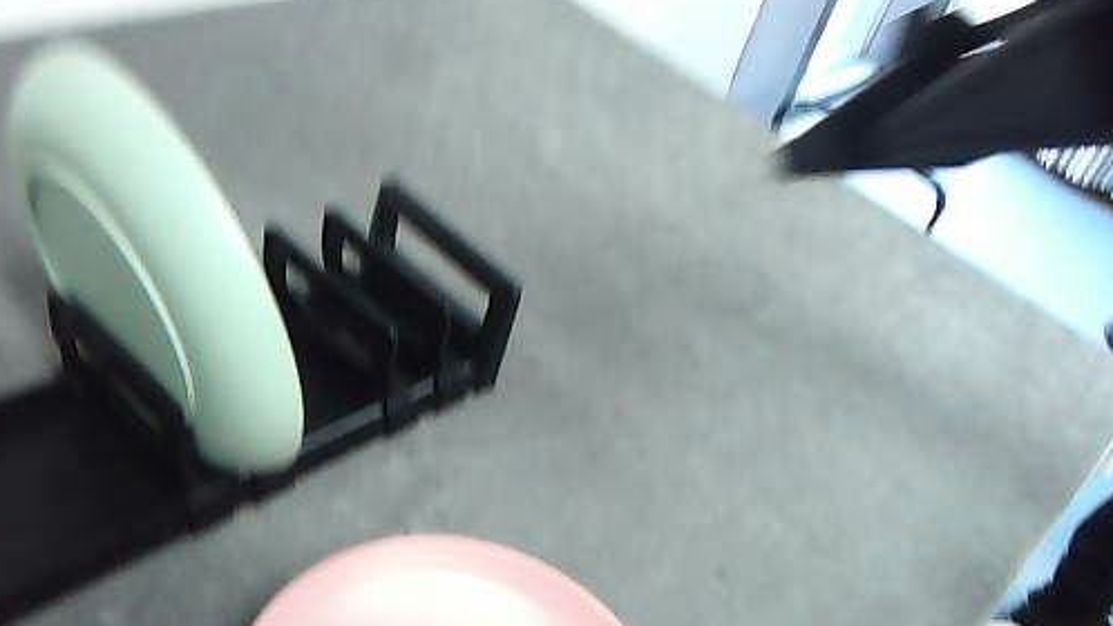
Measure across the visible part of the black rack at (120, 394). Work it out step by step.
Actual span ≈ 11.9 cm
Edges: (77, 307), (189, 531)
Apparent span = √((189 − 77)² + (531 − 307)²) = 250 px
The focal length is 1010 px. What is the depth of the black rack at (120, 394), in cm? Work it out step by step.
Depth = focal length × actual span / apparent span = 1010 × 11.9 / 250 = 48.1 cm
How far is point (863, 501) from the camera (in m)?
0.676
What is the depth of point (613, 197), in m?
0.861
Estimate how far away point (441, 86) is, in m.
0.908
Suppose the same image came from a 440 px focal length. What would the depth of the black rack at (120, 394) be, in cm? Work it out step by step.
Depth = focal length × actual span / apparent span = 440 × 11.9 / 250 = 20.9 cm
